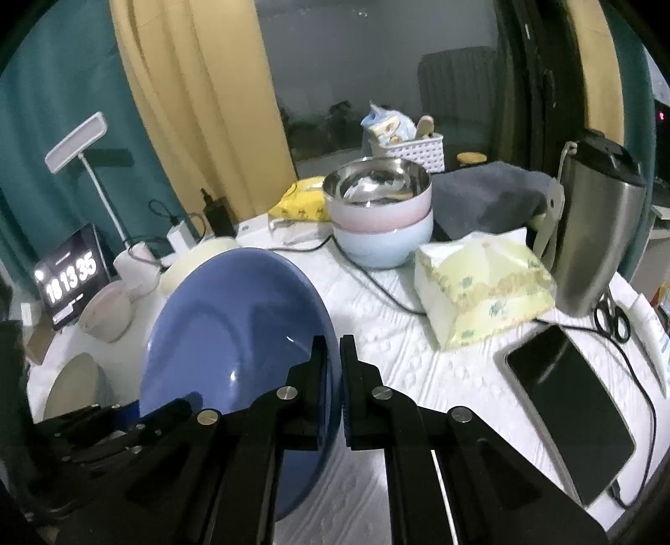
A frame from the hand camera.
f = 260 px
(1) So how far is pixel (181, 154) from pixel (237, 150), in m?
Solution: 0.098 m.
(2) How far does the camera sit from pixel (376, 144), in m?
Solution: 0.359 m.
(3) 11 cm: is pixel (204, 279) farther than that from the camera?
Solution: Yes.
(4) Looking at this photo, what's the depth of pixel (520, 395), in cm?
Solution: 14.5 cm.
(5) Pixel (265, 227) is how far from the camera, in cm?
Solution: 41.8 cm.
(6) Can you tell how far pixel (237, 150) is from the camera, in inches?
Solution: 14.4 in.
